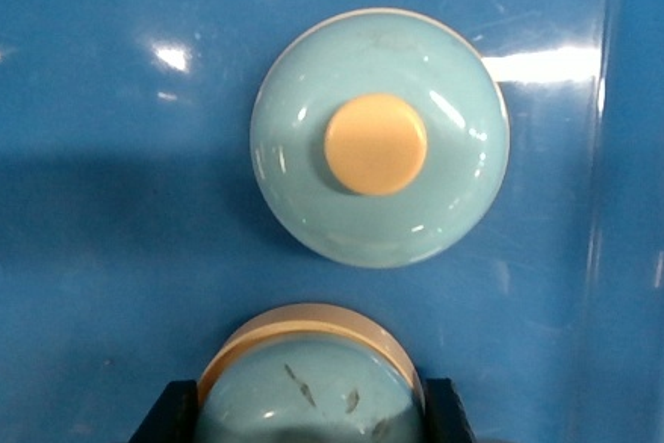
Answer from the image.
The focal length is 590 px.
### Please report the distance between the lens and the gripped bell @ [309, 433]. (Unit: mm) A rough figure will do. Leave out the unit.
126

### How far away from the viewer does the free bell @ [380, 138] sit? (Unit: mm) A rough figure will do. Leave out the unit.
113

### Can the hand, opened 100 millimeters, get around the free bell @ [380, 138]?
Yep.

